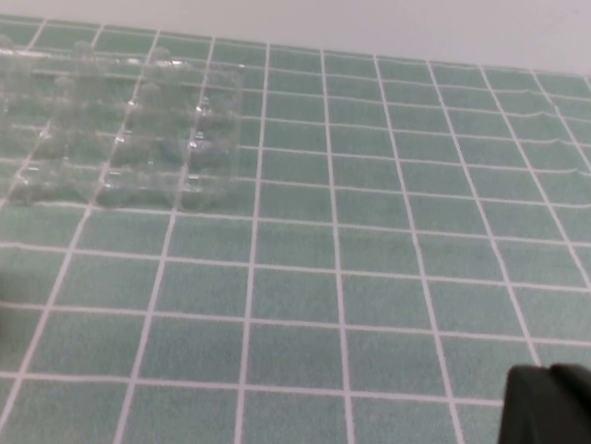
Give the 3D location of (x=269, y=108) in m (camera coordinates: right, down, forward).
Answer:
(-0.019, -0.083, 0.460)

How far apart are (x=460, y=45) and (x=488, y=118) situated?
0.096 m

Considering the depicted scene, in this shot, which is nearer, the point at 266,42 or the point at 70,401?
the point at 70,401

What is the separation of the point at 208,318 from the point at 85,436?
0.078 meters

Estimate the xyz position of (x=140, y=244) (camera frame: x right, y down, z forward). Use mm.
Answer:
(-83, 12, 337)

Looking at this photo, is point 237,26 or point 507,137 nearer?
point 507,137

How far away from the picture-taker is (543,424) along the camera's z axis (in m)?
0.091

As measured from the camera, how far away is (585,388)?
10.2 cm

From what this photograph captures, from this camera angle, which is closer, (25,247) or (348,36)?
(25,247)

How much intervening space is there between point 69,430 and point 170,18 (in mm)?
375

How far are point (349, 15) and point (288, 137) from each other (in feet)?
0.512

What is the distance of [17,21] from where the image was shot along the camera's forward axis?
51.6 cm

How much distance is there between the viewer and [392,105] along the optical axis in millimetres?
484

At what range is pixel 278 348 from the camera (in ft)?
0.968

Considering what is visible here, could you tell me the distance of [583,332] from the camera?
0.325 m

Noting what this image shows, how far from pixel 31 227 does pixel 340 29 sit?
0.314 meters

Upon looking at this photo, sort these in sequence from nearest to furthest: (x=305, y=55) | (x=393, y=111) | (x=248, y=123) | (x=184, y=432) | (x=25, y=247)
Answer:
(x=184, y=432) < (x=25, y=247) < (x=248, y=123) < (x=393, y=111) < (x=305, y=55)

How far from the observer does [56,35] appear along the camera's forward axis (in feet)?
1.660

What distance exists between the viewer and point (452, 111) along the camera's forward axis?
0.486 metres

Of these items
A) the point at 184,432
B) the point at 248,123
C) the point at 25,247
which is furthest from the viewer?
the point at 248,123

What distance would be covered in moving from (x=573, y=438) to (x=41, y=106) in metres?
0.412

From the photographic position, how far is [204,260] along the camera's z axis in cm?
33.4

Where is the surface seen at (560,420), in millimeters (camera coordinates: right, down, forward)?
(39, 29, 92)
